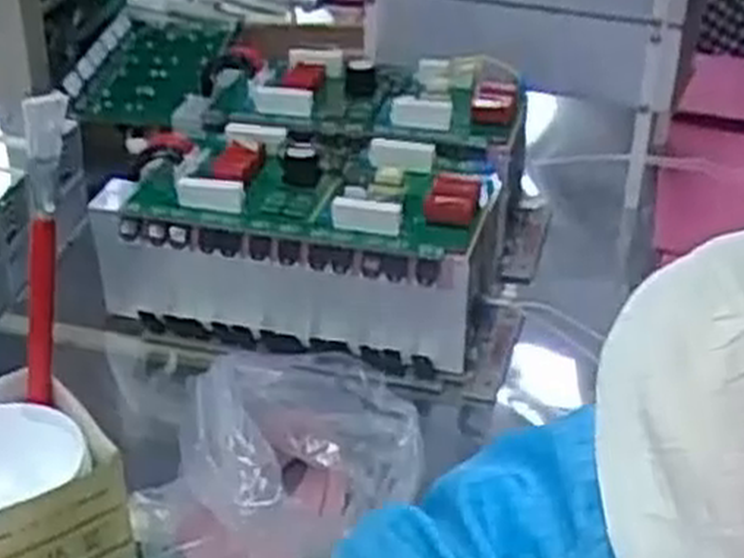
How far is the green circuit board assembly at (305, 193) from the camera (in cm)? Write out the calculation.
Endpoints: (89, 204), (516, 204)
True span ~ 34.9 cm
Span in the image = 516 - 89 = 427 px
Focal length ~ 1110 px
Distance from the camera = focal length * true span / span in the image = 1110 * 34.9 / 427 = 90.7 cm
